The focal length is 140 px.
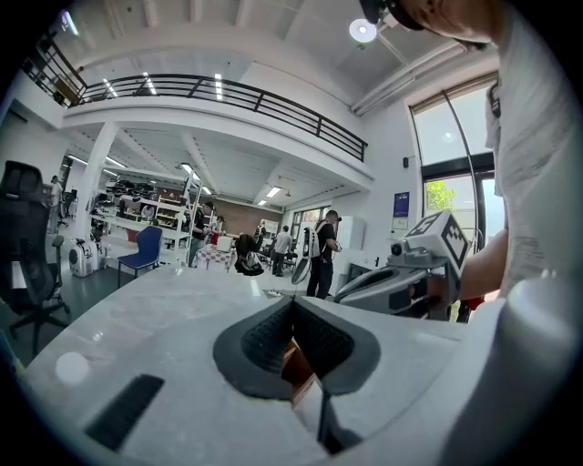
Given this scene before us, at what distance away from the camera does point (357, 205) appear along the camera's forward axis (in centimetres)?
321.5

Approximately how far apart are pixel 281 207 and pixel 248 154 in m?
3.417

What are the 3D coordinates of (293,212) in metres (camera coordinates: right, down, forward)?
(0.075, -0.727, 5.470)

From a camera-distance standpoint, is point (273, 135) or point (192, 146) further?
point (192, 146)

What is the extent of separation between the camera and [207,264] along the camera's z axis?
2.345 m

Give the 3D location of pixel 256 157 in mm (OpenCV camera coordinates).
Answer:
(-814, -1694, 2886)

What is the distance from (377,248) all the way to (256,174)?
3.657m

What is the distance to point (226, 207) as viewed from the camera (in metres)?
5.266

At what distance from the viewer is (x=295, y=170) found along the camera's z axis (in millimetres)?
3377

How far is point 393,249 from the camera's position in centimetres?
17.5

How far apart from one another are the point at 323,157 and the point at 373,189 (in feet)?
4.589

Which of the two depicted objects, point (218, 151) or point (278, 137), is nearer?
point (278, 137)

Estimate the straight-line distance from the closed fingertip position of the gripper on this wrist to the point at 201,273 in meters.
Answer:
0.924

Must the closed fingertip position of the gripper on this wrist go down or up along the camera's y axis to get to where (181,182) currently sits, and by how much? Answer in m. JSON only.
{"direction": "up", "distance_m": 0.809}

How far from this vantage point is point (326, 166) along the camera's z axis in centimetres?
239.4

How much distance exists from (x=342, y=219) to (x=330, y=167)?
123.6 centimetres

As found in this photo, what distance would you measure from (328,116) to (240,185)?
12.322 ft

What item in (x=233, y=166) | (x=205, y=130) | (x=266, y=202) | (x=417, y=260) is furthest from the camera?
(x=266, y=202)

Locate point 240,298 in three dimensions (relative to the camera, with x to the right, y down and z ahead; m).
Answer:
(-0.254, 0.339, 0.624)

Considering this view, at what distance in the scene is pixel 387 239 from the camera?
2310 millimetres

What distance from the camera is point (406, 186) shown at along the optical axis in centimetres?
206.2

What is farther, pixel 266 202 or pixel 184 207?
pixel 266 202

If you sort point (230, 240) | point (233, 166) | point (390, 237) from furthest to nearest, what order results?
point (233, 166) → point (230, 240) → point (390, 237)

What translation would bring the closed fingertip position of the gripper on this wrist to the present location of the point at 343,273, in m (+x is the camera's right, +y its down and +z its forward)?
(1.144, 0.903, 2.757)

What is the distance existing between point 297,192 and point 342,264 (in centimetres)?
306.5

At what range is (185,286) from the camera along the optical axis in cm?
56.5

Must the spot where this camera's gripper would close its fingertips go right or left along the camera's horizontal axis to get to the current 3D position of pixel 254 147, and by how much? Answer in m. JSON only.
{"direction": "left", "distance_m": 0.640}
